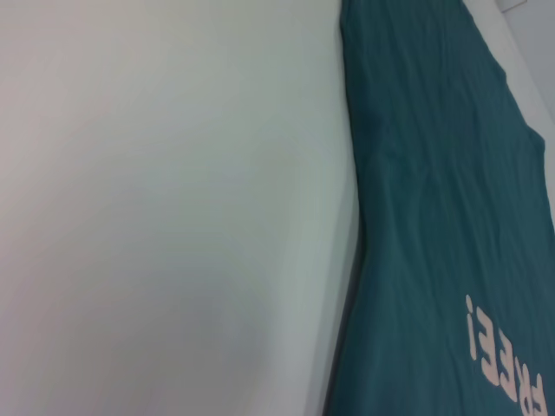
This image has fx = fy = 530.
Operator: how far away is the spot at pixel <354, 182> from the camera in this shot
Use millimetres.
Robot: Somewhere near 301 millimetres.
Operator: For the spot at pixel <106, 336> and the spot at pixel <361, 289>, whose distance to the camera is larger?
Robot: Probably the spot at pixel <361, 289>.
Operator: Depth reading at the spot at pixel <76, 73>, in millimetres?
Robot: Depth: 164 millimetres.
Operator: The spot at pixel <134, 75>: less than 300 millimetres from camera?
Robot: yes
Operator: What's the distance from my viewpoint to the spot at pixel <243, 234>, in millimetres?
Robot: Depth: 207 millimetres.
Operator: distance from camera to the spot at pixel <164, 171>, in millimetres?
Robot: I'd estimate 182 millimetres.
Operator: how far is the spot at pixel <134, 75> from the spot at pixel <243, 234> in real life
Use millimetres.
Robot: I get 71 millimetres.
